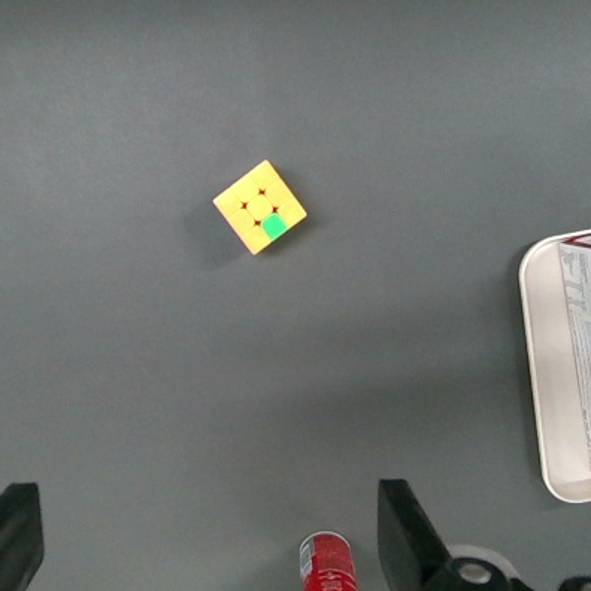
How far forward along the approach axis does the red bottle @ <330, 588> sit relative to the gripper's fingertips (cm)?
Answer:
30.0 centimeters or so.
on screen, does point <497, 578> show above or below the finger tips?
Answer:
In the image, point <497, 578> is below the finger tips.
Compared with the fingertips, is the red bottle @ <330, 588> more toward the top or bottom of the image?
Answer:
The red bottle @ <330, 588> is nearer the bottom of the image than the fingertips.
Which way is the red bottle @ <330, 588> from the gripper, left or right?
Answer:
Looks like right.
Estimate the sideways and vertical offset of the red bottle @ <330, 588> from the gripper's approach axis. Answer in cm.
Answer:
Move 8.6 centimeters to the right and 25.4 centimeters down.
